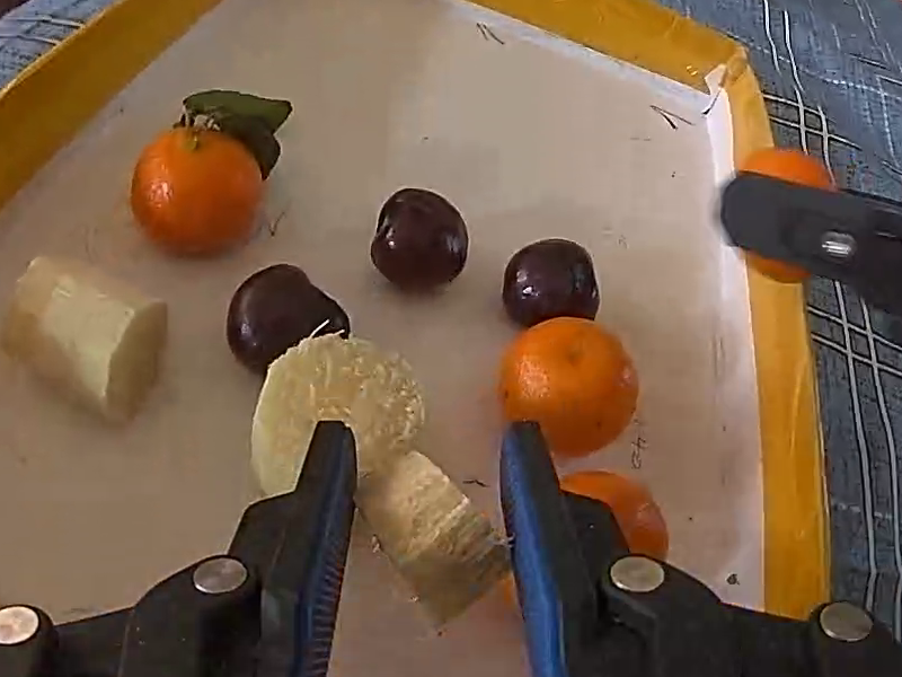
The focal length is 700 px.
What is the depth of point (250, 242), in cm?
19.6
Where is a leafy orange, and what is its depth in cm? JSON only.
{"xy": [196, 191], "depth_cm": 17.2}
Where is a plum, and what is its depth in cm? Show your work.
Position in the image: (418, 238)
Edge pixels: (408, 293), (433, 192)
Size in pixels = √((433 - 408)² + (293 - 192)²) = 104 px
Physical size ≈ 2.9 cm
Depth = focal length · physical size / size in pixels = 700 · 2.9 / 104 = 19.5 cm
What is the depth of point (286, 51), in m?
0.259
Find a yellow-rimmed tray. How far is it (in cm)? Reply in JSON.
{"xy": [779, 405], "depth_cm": 16.9}
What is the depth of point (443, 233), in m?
0.191
